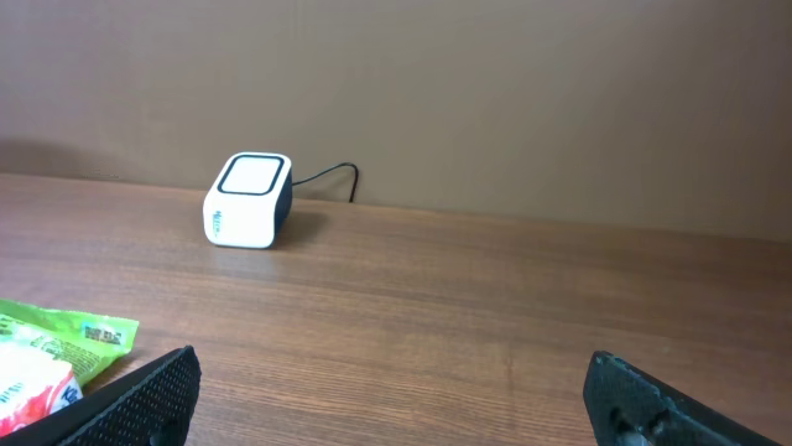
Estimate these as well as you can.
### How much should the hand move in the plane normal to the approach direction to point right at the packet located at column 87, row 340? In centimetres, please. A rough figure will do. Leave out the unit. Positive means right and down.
(-25, 15)

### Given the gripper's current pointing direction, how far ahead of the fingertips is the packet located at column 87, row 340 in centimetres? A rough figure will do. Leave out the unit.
18

